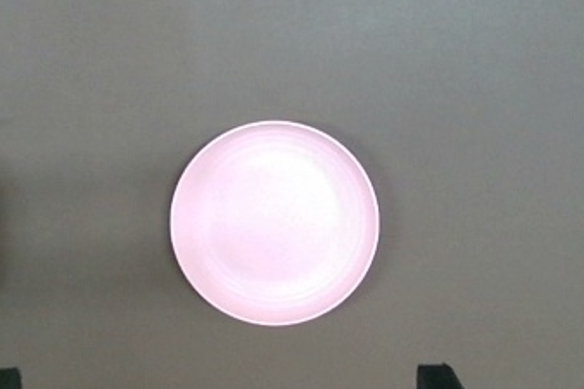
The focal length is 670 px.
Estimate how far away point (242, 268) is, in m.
0.648
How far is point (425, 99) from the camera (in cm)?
63.6
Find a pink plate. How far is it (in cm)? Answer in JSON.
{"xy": [273, 220], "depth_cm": 64.3}
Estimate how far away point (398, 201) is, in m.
0.646
